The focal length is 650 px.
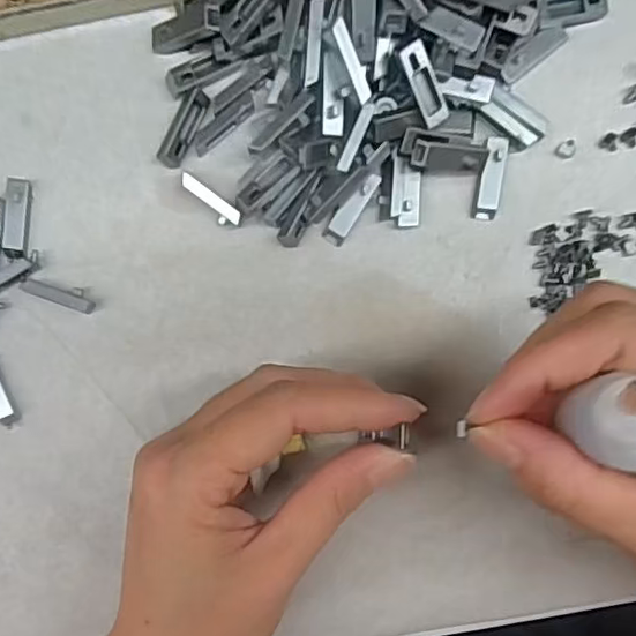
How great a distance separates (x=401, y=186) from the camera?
235 millimetres

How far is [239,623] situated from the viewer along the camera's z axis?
0.556 feet

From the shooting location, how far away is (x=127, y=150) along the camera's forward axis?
0.234 meters

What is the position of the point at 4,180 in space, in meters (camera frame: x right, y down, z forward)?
(-0.107, -0.044, 0.227)

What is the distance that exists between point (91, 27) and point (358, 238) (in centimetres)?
11.1

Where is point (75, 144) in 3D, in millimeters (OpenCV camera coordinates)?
(-83, -55, 233)

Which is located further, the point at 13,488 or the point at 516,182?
the point at 516,182

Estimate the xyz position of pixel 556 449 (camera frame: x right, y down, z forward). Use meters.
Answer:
(0.059, 0.035, 0.169)

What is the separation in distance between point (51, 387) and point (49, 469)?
29mm

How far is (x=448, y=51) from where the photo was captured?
0.229 m

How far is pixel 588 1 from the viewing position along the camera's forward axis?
0.245 meters

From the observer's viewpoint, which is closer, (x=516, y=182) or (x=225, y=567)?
(x=225, y=567)

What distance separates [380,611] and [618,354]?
125mm

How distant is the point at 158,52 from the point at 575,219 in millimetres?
149

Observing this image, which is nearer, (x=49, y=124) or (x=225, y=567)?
(x=225, y=567)

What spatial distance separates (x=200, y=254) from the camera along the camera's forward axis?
234 millimetres

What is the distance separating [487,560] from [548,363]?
9.8cm

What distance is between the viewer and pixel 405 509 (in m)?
0.232

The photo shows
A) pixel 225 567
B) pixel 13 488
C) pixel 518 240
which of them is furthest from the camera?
pixel 518 240

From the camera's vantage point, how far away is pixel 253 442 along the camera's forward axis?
6.67 inches

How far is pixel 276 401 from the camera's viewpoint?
0.568 ft

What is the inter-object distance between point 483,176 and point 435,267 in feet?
0.103

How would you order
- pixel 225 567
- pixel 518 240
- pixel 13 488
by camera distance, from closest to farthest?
pixel 225 567 → pixel 13 488 → pixel 518 240
